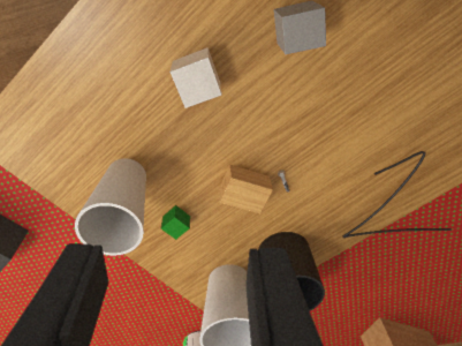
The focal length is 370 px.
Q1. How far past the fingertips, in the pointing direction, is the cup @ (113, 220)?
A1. About 24cm

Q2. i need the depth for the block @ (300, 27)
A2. About 33cm

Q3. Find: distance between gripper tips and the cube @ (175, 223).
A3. About 35cm

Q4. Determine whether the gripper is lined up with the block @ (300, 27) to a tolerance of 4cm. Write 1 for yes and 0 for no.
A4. 0

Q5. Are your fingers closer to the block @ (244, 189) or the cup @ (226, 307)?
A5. The block

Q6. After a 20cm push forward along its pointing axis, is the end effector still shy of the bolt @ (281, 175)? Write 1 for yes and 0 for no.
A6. 1

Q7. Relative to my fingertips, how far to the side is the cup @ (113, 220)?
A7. Left: 10cm

